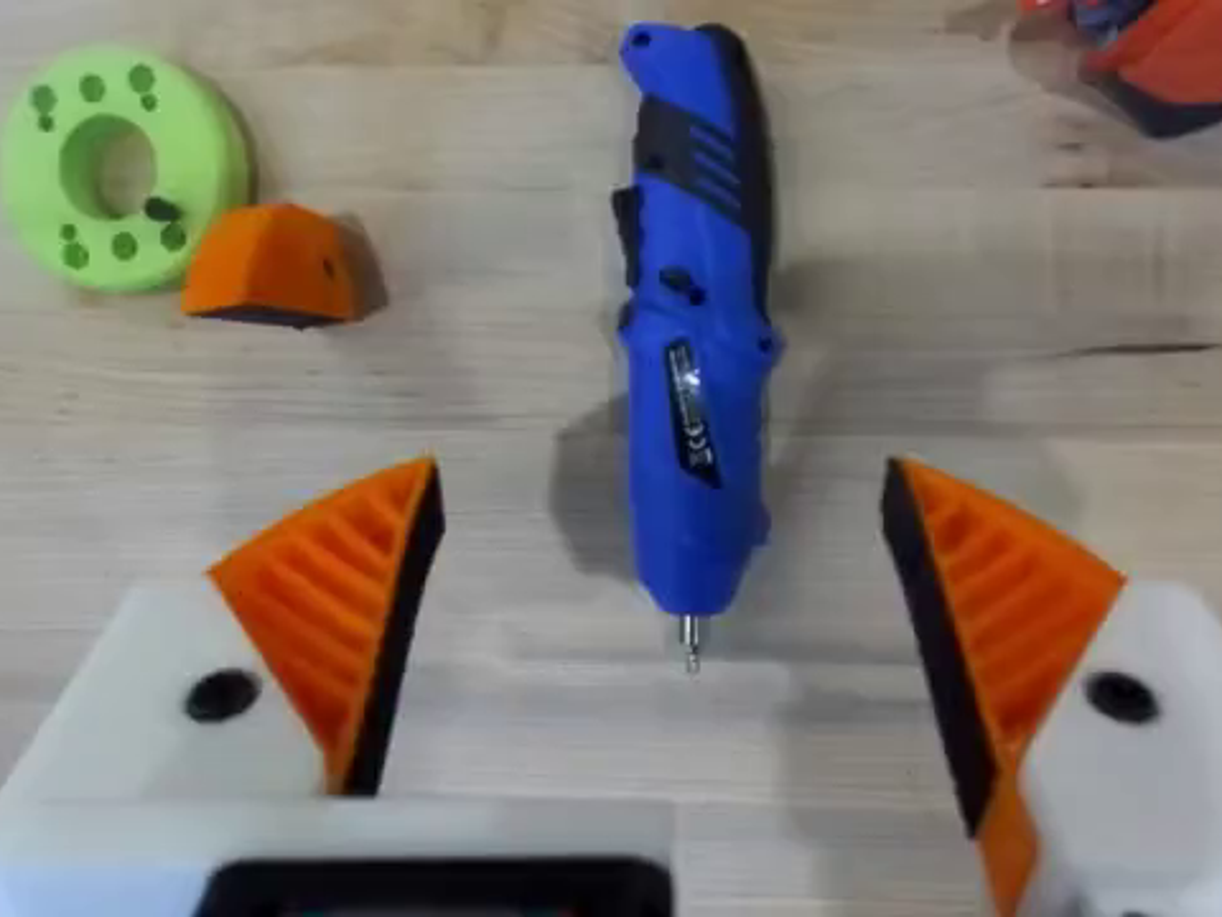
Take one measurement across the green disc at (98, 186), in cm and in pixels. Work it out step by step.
Real size ≈ 8.8 cm
Endpoints: (38, 260), (189, 77)
Size in the image = √((189 − 38)² + (260 − 77)²) = 237 px
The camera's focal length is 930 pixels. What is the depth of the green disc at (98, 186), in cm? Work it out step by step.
Depth = focal length × real size ÷ size in the image = 930 × 8.8 ÷ 237 = 34.5 cm
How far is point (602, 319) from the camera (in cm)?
35.3
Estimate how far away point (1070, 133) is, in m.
0.337
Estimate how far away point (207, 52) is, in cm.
35.2
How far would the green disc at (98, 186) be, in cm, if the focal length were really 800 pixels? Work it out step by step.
Depth = focal length × real size ÷ size in the image = 800 × 8.8 ÷ 237 = 29.7 cm
